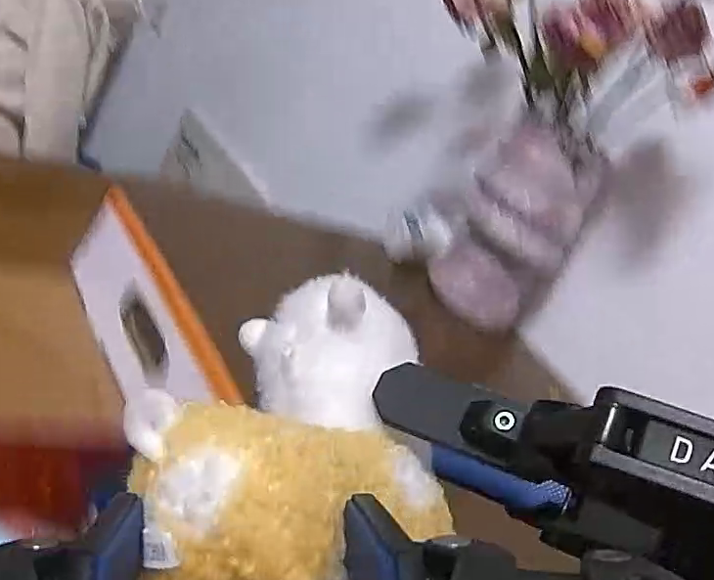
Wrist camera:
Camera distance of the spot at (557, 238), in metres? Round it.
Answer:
0.78 metres, roughly.
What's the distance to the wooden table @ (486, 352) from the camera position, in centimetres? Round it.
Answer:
Maybe 78 centimetres.
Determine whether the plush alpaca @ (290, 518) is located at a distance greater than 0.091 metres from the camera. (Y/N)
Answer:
Y
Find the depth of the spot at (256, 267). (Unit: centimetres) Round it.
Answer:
It's 65 centimetres away.
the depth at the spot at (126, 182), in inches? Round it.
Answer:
It's about 26 inches away.
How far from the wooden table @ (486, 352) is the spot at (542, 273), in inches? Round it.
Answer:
roughly 6 inches
